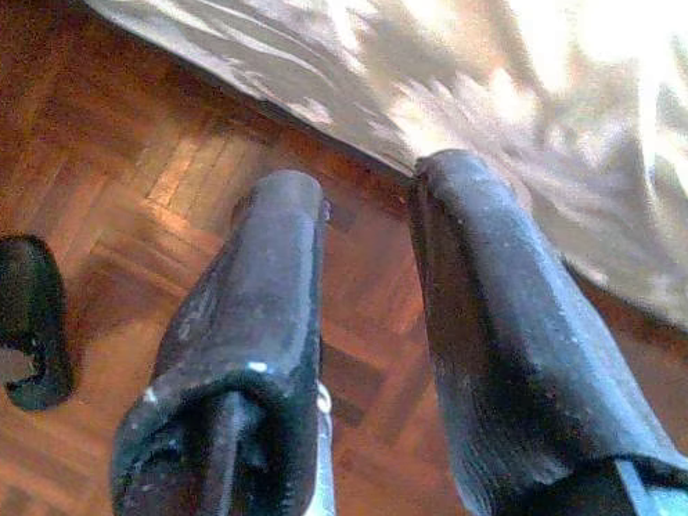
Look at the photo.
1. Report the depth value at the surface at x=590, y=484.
Depth: 0.066 metres.
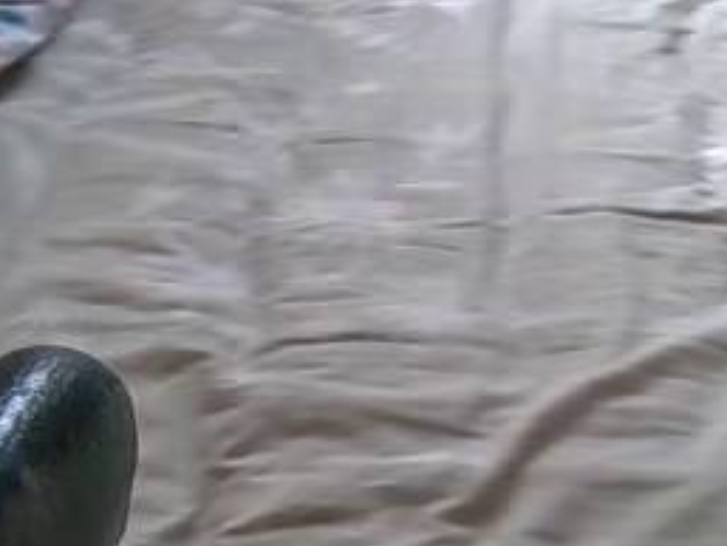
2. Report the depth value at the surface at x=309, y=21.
Depth: 0.921 metres.
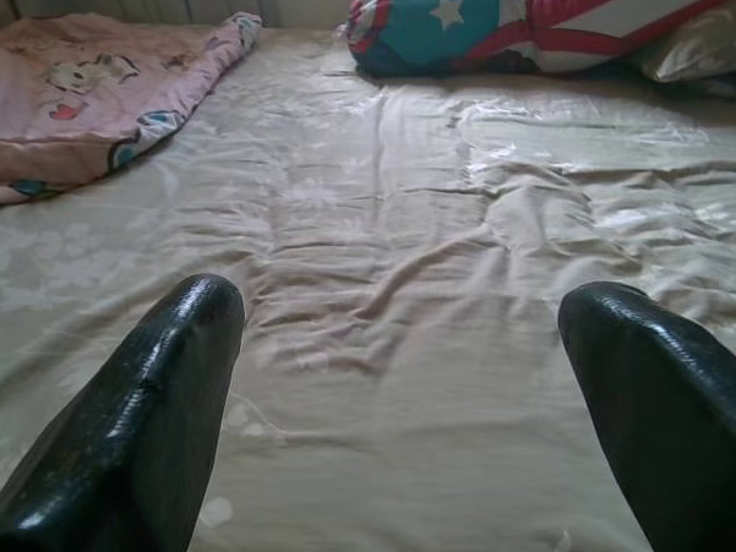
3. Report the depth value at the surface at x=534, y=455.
Depth: 0.368 metres.
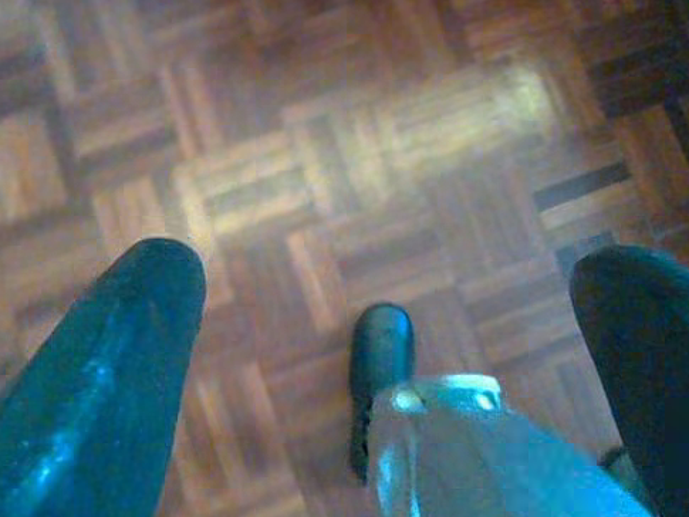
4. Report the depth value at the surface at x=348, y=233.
Depth: 0.658 metres.
